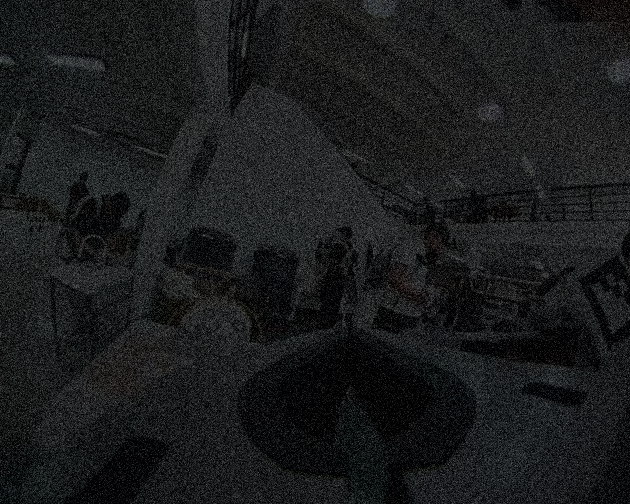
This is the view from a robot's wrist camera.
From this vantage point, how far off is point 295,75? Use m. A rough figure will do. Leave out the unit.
4.3
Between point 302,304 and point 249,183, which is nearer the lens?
point 249,183
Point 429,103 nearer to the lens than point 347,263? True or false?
False
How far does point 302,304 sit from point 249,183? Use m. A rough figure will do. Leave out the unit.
2.1
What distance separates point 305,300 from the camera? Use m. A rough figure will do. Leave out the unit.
3.3
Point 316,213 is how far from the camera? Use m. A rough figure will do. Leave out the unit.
3.2
